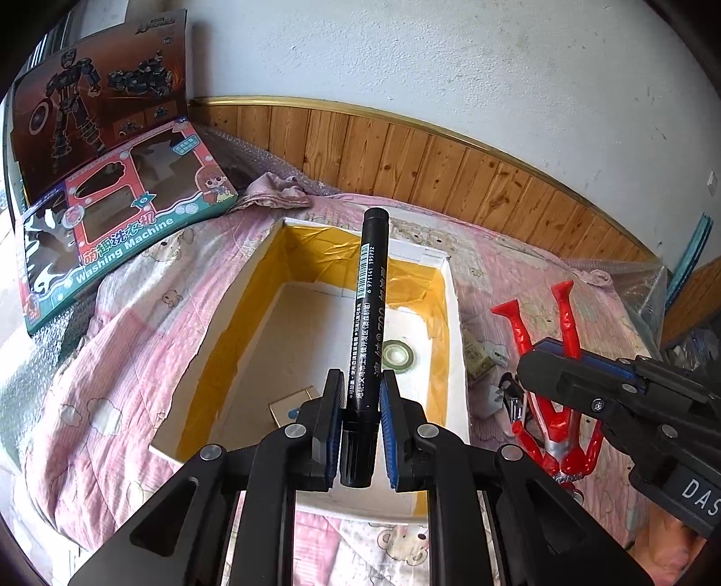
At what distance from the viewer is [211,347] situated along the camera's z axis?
0.227m

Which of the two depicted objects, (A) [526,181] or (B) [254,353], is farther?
(A) [526,181]

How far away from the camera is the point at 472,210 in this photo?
2.125 feet

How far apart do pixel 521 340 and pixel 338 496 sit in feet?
0.793

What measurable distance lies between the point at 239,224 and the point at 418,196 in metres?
0.427

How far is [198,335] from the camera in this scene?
0.334m

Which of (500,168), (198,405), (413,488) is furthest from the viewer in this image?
(500,168)

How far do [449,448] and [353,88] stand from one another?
0.647m

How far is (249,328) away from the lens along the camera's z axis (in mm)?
314

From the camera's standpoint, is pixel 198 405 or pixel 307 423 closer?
pixel 307 423

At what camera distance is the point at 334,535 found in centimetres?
20.8

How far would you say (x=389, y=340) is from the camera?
38.4 centimetres

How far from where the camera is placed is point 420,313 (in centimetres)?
41.4

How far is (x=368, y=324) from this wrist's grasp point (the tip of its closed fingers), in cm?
2.9

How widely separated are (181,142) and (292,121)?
0.257 meters

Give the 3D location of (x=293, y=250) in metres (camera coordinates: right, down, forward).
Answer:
(-0.094, -0.077, 0.374)

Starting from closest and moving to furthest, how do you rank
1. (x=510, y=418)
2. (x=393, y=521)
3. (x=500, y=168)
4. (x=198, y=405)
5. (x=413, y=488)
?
(x=413, y=488) < (x=393, y=521) < (x=198, y=405) < (x=510, y=418) < (x=500, y=168)

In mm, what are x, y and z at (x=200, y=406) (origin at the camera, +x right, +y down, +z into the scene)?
(-148, 94, 214)

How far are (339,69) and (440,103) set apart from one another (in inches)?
9.19

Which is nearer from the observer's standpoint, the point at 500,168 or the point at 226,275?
the point at 226,275

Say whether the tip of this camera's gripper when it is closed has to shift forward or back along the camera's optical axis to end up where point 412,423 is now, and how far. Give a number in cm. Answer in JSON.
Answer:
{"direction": "back", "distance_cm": 4.5}

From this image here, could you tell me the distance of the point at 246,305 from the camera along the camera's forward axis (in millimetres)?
296

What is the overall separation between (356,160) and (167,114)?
48.5 cm

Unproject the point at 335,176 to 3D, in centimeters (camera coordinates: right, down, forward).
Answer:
(-6.0, -31.6, 62.5)

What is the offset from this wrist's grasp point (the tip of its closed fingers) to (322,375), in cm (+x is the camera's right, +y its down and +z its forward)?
(-4.6, 5.2, 20.3)

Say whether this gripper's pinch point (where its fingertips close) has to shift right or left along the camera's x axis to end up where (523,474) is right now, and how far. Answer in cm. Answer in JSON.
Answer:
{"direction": "right", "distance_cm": 4.4}

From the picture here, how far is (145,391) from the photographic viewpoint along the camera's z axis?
257mm
